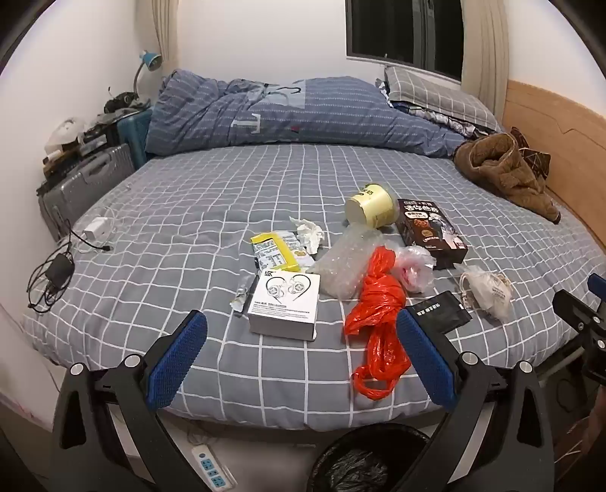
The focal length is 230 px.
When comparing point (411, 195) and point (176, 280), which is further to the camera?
point (411, 195)

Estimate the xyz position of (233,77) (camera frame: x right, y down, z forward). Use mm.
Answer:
(-385, -975, 1021)

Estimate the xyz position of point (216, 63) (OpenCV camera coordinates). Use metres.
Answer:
(-0.488, -1.071, 0.962)

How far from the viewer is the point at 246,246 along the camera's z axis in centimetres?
37.2

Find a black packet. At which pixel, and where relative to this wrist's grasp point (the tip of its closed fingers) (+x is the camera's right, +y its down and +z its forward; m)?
[441, 308], offset (0.189, 0.045, 0.134)

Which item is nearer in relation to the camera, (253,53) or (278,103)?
(278,103)

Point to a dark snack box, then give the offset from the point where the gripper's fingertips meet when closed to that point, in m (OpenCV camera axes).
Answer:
(430, 234), offset (0.207, -0.057, 0.201)

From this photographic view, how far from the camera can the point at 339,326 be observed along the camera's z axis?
0.860 ft

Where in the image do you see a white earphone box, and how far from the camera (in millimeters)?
[284,306], 239 millimeters

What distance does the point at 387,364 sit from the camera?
0.204 m

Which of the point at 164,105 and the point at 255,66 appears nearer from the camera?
the point at 164,105

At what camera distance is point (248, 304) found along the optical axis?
280 millimetres

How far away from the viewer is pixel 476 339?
0.225 meters

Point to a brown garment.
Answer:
[507, 170]

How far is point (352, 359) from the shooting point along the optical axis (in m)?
0.231

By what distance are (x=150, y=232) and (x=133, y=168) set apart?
68.0 centimetres

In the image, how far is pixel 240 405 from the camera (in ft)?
0.682

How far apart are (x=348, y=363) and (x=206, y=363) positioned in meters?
0.157

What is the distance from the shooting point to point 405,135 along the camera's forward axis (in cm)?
84.6

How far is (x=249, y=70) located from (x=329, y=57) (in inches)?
17.84

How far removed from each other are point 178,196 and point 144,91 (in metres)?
0.947

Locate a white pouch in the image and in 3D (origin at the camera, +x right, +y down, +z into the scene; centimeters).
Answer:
[488,291], at (25.6, 5.8, 23.7)

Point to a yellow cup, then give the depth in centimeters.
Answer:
(373, 206), 37.0 centimeters
